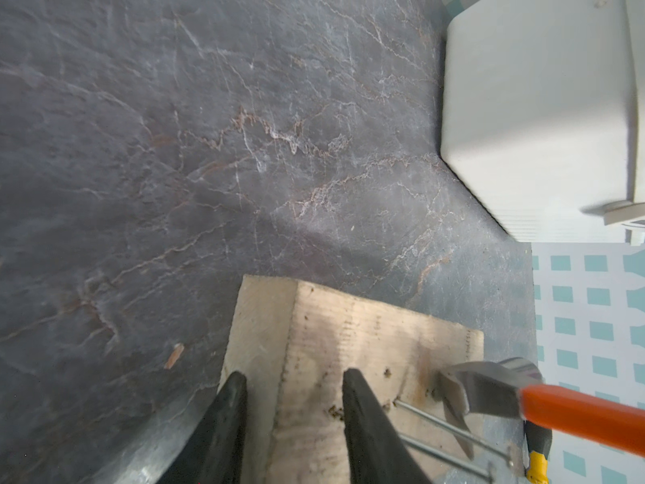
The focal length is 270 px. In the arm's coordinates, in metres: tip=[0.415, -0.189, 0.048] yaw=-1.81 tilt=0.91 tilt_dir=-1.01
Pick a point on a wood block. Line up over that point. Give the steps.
Wood block: pixel (307, 331)
Spot straight below the gripper: (294, 388)
Offset right in the image ≈ 0.001 m
Offset up in the image ≈ 0.019 m
Image right, in the arm's axes = (cos(yaw), sin(yaw)) = (cos(-1.81), sin(-1.81)) = (-0.237, -0.972)
Image up, in the arm's axes = (-sin(yaw), cos(yaw)) = (0.972, -0.237)
Move = offset right · image right + offset up · image up = 0.001 · (-0.237, -0.972) + 0.019 · (0.972, -0.237) = (0.018, -0.005) m
Target = tip + move = (0.415, -0.189) + (0.018, -0.005) = (0.433, -0.194) m
Length of the move = √(0.018² + (-0.005)²) = 0.019 m
Already lined up (within 0.02 m)? 0.019 < 0.02, so yes
